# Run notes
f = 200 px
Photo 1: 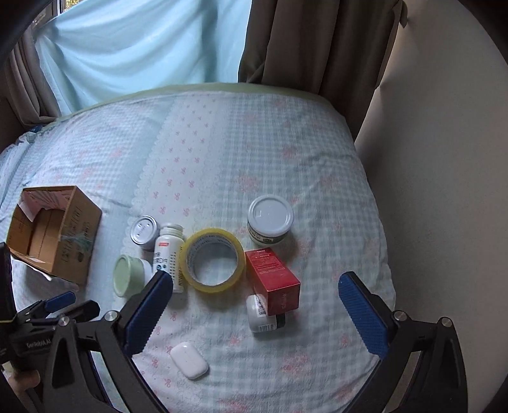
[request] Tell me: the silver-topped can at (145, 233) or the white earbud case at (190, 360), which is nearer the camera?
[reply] The white earbud case
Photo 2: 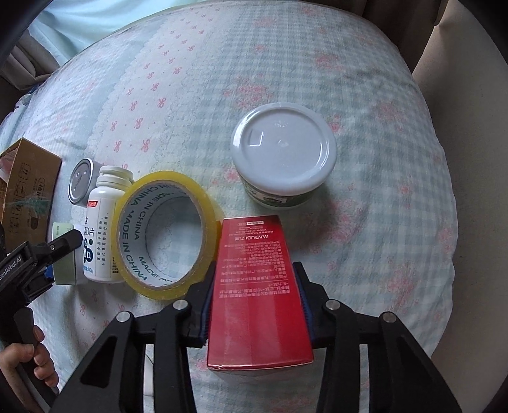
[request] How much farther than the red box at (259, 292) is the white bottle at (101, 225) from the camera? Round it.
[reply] 4 centimetres
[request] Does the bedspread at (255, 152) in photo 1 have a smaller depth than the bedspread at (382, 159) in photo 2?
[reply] Nope
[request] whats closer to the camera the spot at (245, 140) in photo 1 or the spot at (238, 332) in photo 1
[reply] The spot at (238, 332) in photo 1
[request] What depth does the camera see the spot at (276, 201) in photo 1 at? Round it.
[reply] 29 centimetres
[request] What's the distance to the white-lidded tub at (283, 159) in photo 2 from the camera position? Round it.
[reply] 11 centimetres
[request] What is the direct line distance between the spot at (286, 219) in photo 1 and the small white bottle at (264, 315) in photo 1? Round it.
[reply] 14 centimetres
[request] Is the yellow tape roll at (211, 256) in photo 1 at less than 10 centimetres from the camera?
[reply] Nope
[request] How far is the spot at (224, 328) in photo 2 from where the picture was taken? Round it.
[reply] 7 centimetres
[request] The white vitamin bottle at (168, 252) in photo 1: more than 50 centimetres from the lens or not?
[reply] Nope
